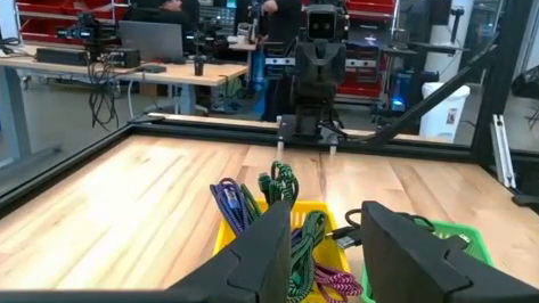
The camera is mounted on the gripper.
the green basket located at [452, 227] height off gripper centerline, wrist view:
down 148 mm
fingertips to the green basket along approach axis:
245 mm
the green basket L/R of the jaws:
right
